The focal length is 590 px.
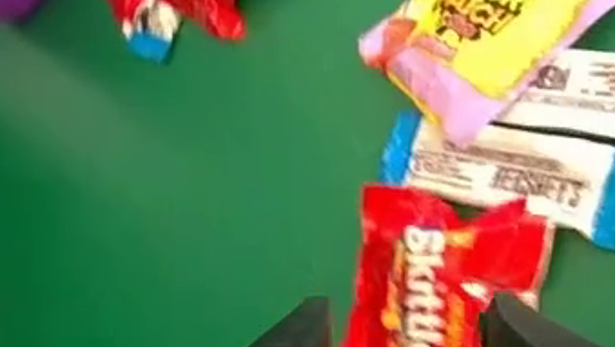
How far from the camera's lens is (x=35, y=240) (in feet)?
1.239

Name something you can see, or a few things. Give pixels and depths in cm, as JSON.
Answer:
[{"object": "red packet", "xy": [425, 315], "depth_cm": 19.8}]

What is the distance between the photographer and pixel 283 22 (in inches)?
11.57

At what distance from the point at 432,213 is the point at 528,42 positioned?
0.069 metres

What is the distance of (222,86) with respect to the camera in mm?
309

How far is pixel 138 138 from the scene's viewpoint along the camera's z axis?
34.0 cm

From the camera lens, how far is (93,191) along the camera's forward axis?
0.353 meters

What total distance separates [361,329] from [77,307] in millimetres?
190

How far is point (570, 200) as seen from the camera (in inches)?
7.22

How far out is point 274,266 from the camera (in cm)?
25.8

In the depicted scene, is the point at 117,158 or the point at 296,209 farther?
the point at 117,158

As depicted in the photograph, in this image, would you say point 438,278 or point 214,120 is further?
point 214,120

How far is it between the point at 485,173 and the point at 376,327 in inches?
2.71

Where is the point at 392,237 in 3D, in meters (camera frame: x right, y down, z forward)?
(0.031, 0.023, 0.211)

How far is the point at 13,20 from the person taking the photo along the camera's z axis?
45.2 centimetres

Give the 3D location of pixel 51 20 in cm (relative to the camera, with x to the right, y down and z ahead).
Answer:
(-17.7, -10.5, 43.5)

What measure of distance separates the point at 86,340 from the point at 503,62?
0.257 metres

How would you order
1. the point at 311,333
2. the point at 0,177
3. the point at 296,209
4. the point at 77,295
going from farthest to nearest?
the point at 0,177 > the point at 77,295 > the point at 296,209 > the point at 311,333
